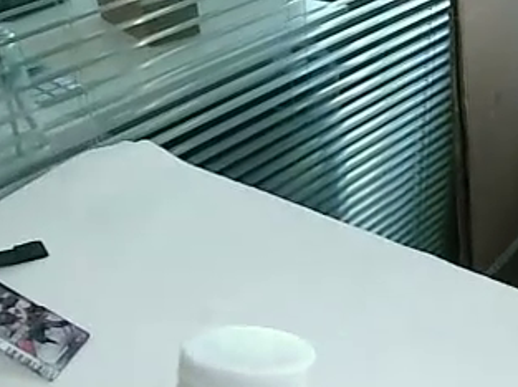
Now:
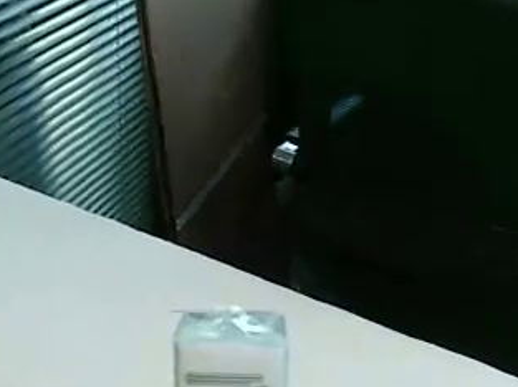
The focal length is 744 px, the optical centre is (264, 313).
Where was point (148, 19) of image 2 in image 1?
[461, 63]
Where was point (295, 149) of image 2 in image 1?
out of view
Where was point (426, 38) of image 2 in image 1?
out of view
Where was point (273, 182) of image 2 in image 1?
out of view
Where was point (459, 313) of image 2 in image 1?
out of view
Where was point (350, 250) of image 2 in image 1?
out of view
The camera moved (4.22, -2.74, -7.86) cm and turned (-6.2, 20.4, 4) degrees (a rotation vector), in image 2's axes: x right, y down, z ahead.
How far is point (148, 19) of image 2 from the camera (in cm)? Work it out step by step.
In image 1: (461, 63)
Lens distortion: small
Without the rotation = (461, 63) rotated by (6.2, -20.4, -4) degrees = (173, -27)
Parallax in y = -27 - 19 = -46 px
Pixels from centre = -27 - 313 = -340 px
Depth = (focal length * move down - pixels from centre * move ahead) / parallax = (744 * (-2.74) - (-340) * (-7.86)) / (-46) = (-2038.56 - 2672.4) / (-46) = -4710.96 / (-46) = 102.4 cm
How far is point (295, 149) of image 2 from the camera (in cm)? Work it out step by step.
In image 1: out of view, so can't triangulate
Depth: about 82.7 cm
